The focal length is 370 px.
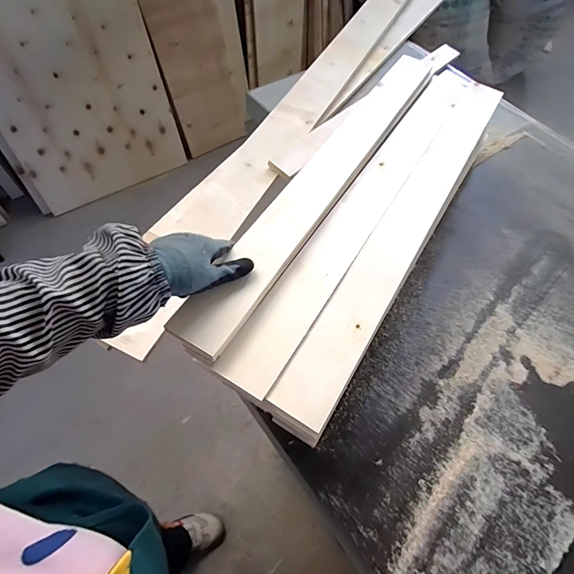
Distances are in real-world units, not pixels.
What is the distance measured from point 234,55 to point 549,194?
47.29 inches

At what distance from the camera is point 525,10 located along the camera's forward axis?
171.7cm

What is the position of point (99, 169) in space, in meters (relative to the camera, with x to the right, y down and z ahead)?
(-0.673, -0.423, 1.340)

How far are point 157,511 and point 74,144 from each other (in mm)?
1166

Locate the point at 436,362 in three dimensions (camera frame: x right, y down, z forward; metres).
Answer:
(0.238, 0.119, 0.594)

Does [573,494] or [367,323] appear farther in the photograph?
[573,494]

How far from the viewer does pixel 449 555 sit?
464mm

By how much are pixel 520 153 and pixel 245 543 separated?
4.038ft

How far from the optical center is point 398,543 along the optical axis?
467 mm

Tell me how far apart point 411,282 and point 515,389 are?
230 millimetres

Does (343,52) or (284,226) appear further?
(343,52)

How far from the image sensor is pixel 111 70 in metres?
1.161

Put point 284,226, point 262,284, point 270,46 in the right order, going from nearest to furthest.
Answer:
point 262,284 < point 284,226 < point 270,46

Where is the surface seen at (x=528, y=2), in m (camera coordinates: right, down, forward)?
(1.099, -1.294, 1.699)

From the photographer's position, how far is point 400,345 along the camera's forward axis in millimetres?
605

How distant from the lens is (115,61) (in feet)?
3.787

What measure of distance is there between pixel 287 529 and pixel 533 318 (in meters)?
0.875

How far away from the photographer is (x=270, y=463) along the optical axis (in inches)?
44.77

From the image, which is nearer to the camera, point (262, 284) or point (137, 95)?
point (262, 284)

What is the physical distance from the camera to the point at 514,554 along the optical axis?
470 mm

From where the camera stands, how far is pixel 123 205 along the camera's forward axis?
145.3cm

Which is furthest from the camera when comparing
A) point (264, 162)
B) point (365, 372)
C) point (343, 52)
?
point (343, 52)

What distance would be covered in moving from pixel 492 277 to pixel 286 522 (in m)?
0.884
